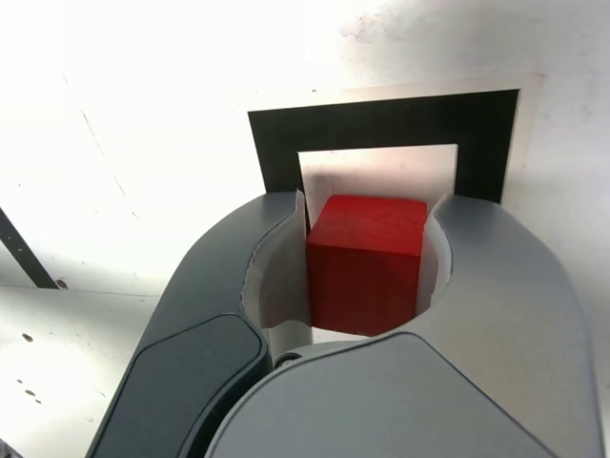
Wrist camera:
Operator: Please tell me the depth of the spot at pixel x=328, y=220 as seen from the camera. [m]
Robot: 0.139
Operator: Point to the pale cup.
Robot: not in the image
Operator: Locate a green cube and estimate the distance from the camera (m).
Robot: no green cube in view
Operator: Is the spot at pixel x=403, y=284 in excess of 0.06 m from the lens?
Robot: yes
